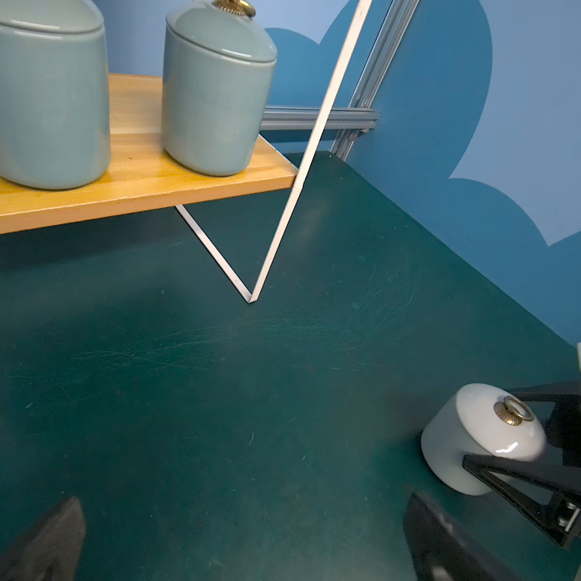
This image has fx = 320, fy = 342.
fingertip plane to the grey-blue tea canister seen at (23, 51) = 0.11 m
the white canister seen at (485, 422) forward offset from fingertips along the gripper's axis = 0.15 m
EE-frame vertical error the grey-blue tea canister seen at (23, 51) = 0.12 m up
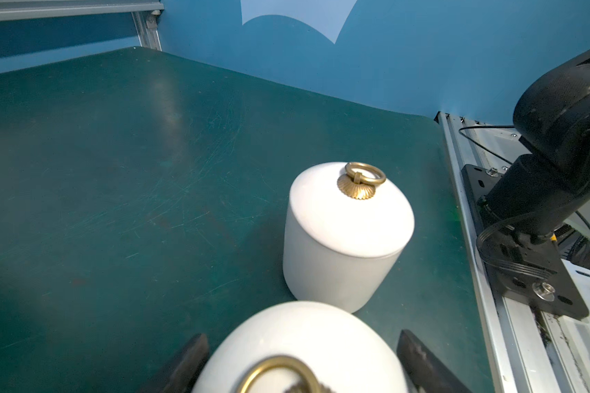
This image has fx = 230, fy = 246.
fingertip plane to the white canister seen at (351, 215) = 0.04 m
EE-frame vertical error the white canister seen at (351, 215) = 0.03 m up
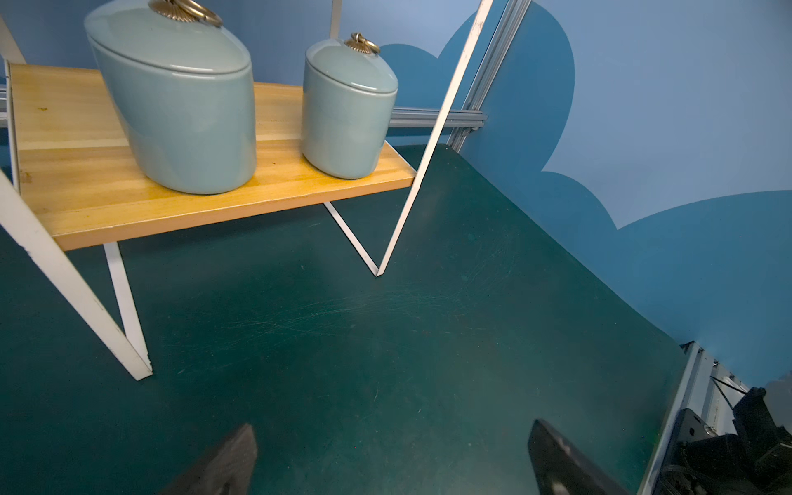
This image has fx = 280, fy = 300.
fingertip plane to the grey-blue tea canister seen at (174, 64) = 0.11 m
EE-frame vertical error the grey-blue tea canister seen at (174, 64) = 0.11 m up
